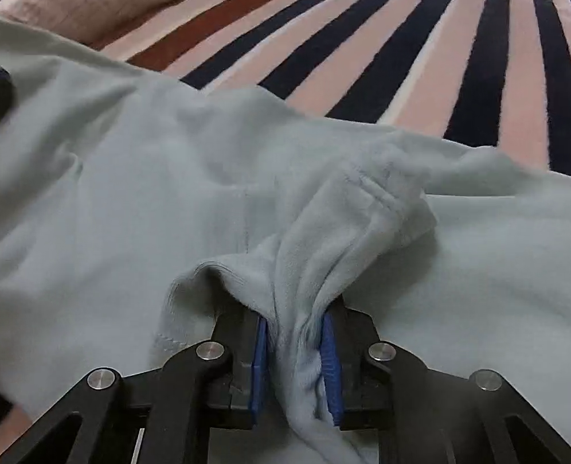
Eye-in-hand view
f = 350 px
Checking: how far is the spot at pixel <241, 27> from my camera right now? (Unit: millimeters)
Looking through the camera, the spot at pixel <241, 27> is about 318 millimeters away.
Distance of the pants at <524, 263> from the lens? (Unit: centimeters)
The pants at <524, 263> appears at a camera distance of 11.7 centimeters.
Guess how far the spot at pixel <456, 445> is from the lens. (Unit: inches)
The z-distance from the camera to the spot at pixel <456, 445> is 2.1 inches.
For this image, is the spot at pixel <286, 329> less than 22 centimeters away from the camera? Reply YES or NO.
YES
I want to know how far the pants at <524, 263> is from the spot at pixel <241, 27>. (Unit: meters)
The 3D distance between the pants at <524, 263> and the spot at pixel <241, 27> comes to 0.333 meters.
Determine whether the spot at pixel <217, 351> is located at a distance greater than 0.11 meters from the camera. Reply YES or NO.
NO
